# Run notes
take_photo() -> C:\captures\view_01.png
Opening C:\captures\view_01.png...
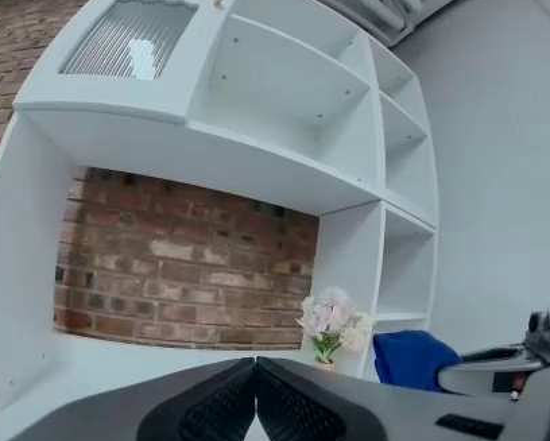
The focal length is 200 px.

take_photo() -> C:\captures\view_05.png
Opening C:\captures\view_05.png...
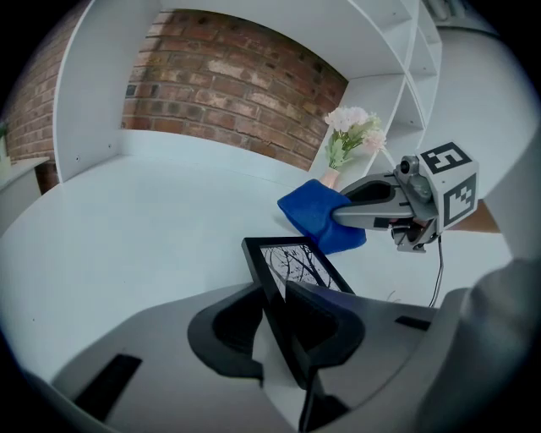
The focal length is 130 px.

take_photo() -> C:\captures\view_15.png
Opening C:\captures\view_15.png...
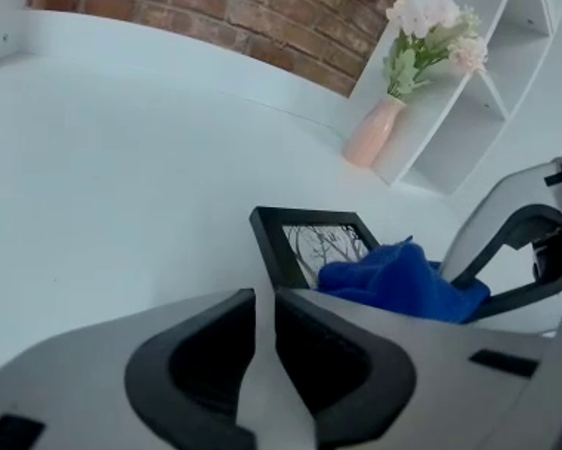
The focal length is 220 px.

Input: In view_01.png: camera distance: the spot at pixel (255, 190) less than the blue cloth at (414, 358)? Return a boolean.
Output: false
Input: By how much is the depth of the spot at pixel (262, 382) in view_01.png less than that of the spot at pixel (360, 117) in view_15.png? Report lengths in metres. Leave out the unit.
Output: 0.341
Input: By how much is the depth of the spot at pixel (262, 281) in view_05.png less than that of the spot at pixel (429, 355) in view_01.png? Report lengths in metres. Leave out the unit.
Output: 0.036
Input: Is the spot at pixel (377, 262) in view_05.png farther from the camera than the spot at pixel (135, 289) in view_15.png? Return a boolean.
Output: true
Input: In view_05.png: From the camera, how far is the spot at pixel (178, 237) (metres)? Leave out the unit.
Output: 0.126
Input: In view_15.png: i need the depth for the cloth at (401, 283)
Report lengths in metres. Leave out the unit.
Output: 0.105
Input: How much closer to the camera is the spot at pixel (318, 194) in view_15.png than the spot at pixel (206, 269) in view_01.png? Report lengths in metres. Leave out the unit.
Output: 0.296
